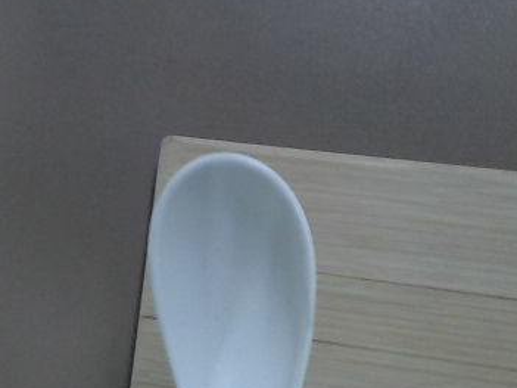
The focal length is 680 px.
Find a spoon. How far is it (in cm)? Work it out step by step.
Location: (230, 250)
Opposite edges: (167, 351), (308, 351)
Span in the image = 308 - 167 = 141 px
Physical span: about 3.4 cm
Distance from the camera = focal length * physical span / span in the image = 680 * 3.4 / 141 = 16.4 cm
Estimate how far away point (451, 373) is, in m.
0.223
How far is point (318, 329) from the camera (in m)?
0.228
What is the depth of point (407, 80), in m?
0.248
